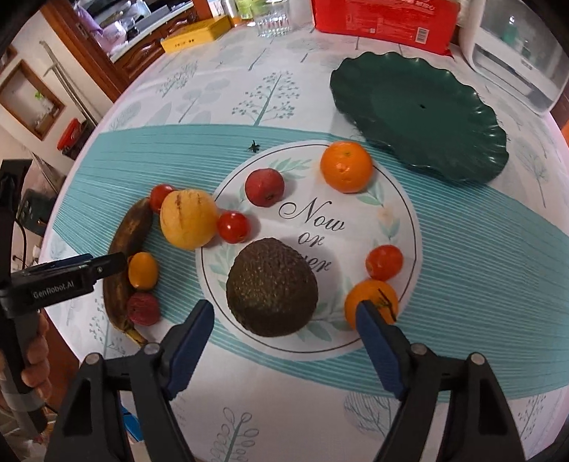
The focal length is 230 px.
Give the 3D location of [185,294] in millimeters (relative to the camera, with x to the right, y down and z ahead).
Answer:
(-92, 58, 188)

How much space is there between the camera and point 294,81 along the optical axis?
0.874ft

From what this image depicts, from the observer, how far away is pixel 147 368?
0.059 metres

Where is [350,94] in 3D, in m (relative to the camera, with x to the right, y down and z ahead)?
(0.075, -0.157, 0.216)

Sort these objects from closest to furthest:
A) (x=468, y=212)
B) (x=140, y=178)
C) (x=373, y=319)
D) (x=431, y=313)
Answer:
(x=373, y=319) < (x=431, y=313) < (x=468, y=212) < (x=140, y=178)

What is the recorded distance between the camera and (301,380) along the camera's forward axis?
150 mm

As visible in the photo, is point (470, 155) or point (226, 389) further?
point (470, 155)

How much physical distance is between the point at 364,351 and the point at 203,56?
576 millimetres

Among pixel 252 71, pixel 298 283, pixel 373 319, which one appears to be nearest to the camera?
pixel 373 319

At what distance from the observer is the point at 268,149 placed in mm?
227

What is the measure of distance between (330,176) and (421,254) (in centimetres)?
10.3

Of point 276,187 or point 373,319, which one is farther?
point 276,187

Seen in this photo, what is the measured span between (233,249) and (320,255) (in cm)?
7.5

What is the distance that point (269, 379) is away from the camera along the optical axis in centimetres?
15.3

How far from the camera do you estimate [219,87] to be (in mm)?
291

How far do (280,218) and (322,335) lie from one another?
0.104 metres

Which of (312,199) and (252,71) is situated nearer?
(312,199)

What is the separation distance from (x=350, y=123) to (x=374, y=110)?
34mm

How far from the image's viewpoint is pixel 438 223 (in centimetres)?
17.3

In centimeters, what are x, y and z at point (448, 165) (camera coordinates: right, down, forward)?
(16.7, -7.0, 18.0)

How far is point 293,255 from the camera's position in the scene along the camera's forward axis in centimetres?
14.0

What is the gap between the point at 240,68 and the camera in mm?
304

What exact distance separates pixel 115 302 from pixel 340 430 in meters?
0.235
